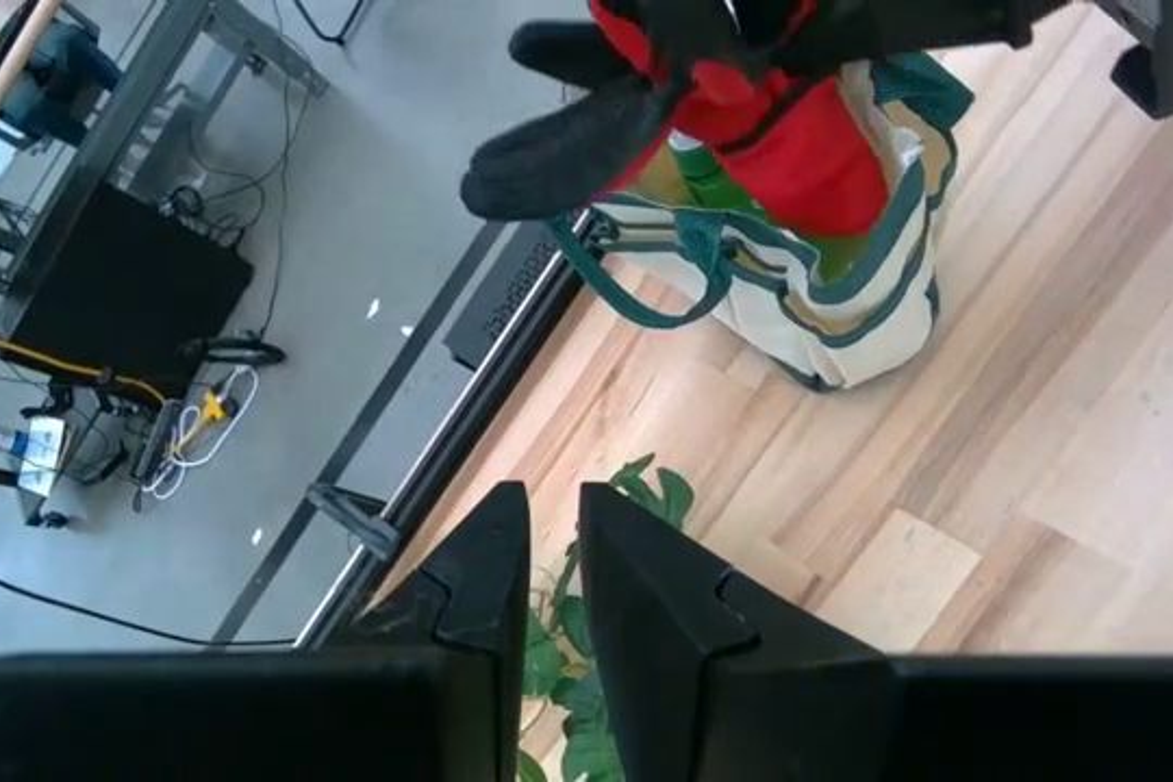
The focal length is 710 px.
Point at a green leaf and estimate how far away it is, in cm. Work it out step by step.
Location: (541, 652)
Endpoints: (544, 628), (544, 696)
Size in the image = 696 - 628 = 68 px
Real size ~ 3.0 cm
Distance = focal length * real size / size in the image = 710 * 3.0 / 68 = 31.3 cm
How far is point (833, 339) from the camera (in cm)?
29.8
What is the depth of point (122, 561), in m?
2.307
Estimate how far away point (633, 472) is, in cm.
36.4
